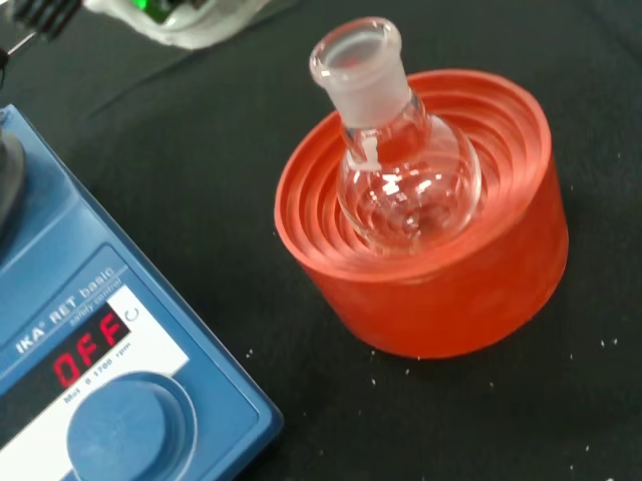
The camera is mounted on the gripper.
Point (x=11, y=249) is six centimetres above the table.
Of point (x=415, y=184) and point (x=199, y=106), point (x=199, y=106) is lower.
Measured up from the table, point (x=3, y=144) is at eight centimetres.
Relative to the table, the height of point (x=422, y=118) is six centimetres.
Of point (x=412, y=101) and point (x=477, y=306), point (x=477, y=306) is lower.
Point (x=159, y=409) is five centimetres above the table.
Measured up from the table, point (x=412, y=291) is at four centimetres.
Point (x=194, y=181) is zero centimetres above the table.
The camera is nineteen centimetres above the table.
